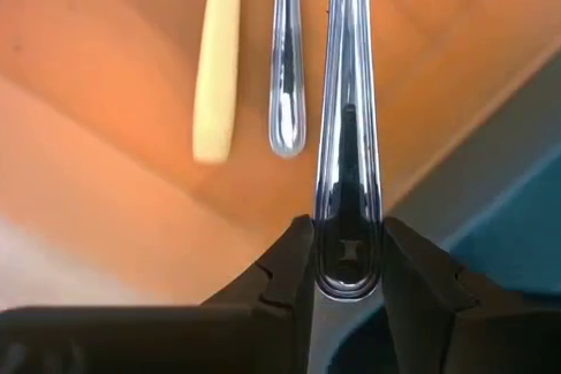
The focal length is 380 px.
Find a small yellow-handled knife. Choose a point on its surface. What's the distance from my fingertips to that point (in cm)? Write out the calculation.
Where the fingertips would meet: pixel (353, 232), depth: about 10.9 cm
Small yellow-handled knife: pixel (217, 81), depth: about 18.3 cm
Ahead = object depth - fingertip depth = 18.3 - 10.9 = 7.4 cm
Right of the fingertips: about -5.9 cm
Down from the fingertips: about -6.2 cm
Distance = sqrt(ahead^2 + right^2 + down^2) = sqrt(7.4^2 + (-5.9)^2 + (-6.2)^2) = 11.3 cm
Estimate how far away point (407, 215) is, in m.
0.228
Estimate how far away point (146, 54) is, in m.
0.182
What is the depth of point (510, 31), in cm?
19.0
